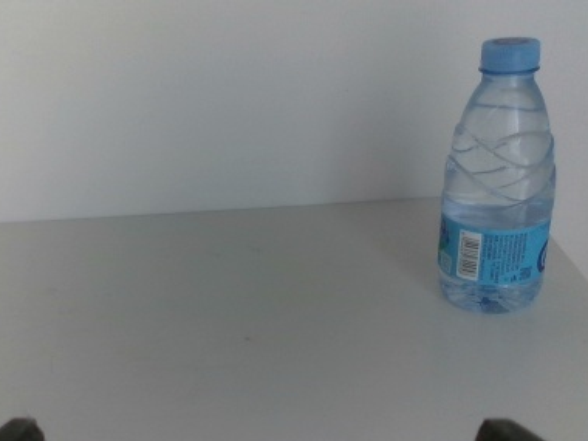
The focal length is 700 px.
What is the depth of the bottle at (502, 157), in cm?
41.7
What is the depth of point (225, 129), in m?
0.61
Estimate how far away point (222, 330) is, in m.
0.46
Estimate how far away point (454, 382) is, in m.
0.39
